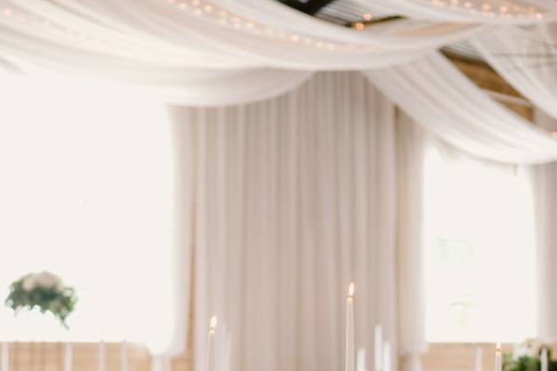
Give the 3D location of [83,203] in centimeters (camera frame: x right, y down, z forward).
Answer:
(-174, 16, 1074)

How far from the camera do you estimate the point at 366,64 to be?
27.9 ft

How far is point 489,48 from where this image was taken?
30.8 feet

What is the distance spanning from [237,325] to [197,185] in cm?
141

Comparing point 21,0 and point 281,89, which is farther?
point 281,89

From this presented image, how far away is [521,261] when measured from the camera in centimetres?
1460

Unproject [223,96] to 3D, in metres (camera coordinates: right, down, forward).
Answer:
(-0.47, -0.77, 10.34)

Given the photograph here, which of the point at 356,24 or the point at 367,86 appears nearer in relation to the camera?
the point at 356,24

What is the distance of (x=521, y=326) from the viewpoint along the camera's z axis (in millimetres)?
14499

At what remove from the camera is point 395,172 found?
13.2 metres

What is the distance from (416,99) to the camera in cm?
1140

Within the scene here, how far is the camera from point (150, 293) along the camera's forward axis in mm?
11030

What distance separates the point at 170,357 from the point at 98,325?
773 mm

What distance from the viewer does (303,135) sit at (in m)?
12.4

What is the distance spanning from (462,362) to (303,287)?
2762 millimetres

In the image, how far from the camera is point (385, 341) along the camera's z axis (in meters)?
12.7

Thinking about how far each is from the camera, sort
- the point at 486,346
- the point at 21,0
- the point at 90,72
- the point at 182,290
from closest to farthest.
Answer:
1. the point at 21,0
2. the point at 90,72
3. the point at 182,290
4. the point at 486,346

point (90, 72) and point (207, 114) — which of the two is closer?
point (90, 72)

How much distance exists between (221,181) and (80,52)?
9.38ft

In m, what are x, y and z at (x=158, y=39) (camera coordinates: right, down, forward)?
(-0.74, -0.91, 7.45)

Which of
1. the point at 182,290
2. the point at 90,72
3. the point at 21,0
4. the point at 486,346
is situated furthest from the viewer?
the point at 486,346

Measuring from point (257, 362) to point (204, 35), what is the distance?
196 inches

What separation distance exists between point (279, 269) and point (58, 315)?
417cm
